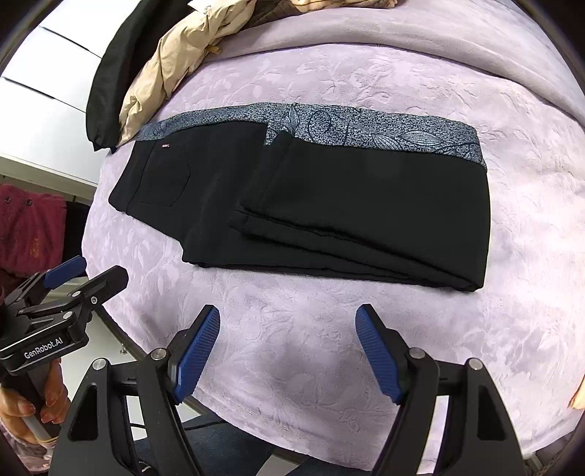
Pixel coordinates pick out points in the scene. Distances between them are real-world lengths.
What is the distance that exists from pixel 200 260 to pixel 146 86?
0.37 m

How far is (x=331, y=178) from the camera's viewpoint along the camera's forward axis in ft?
0.59

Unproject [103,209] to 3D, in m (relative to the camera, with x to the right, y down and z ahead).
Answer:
(-0.418, -0.088, 0.382)

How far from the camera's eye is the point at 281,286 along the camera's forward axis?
8.28 inches

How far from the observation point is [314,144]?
0.19 metres

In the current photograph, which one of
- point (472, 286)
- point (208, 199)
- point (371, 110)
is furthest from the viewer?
point (208, 199)

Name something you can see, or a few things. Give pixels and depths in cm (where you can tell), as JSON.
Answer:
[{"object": "patterned band", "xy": [365, 128]}, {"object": "pants", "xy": [365, 219], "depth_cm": 16.4}, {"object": "blanket", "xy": [292, 348], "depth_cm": 19.5}, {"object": "red garment", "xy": [33, 227]}, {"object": "beige jacket", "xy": [171, 58]}]

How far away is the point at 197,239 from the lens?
229mm

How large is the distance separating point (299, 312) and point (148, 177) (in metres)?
0.31

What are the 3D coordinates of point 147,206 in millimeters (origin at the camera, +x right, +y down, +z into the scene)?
(-213, -63, 292)

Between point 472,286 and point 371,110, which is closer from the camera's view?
point 472,286

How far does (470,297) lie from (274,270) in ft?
0.61

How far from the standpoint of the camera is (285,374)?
0.627ft

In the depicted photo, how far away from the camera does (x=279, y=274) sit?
21.4 centimetres

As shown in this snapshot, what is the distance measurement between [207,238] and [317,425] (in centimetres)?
22.0

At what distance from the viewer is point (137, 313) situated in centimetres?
27.1

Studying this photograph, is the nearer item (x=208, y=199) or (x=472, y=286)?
(x=472, y=286)

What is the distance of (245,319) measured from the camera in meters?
0.22
